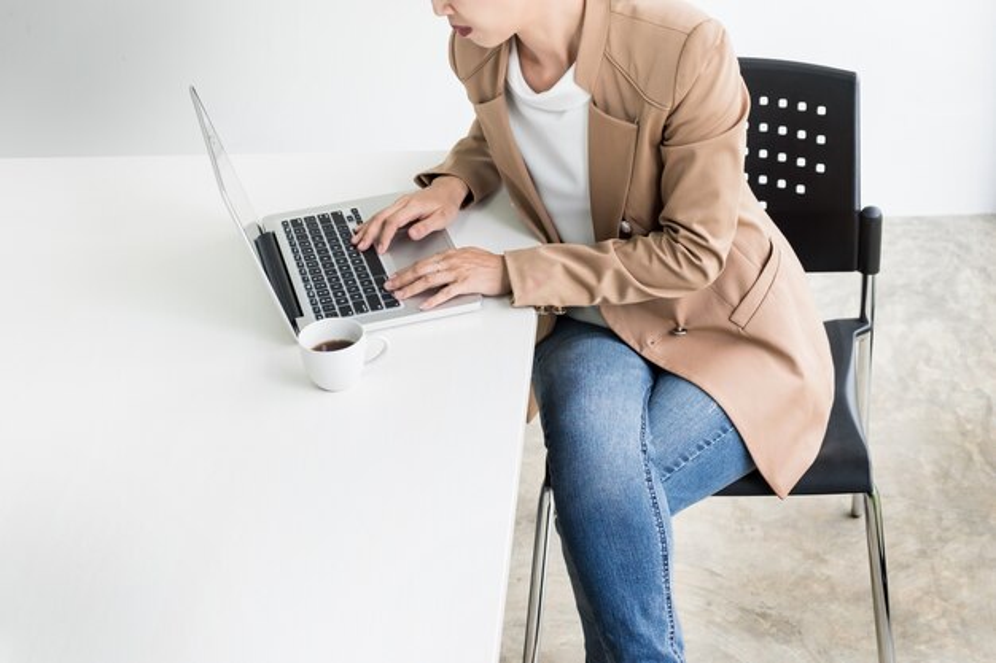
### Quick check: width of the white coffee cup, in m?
0.07 meters

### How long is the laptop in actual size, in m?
0.39 meters

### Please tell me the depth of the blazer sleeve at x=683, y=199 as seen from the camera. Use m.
2.01 meters

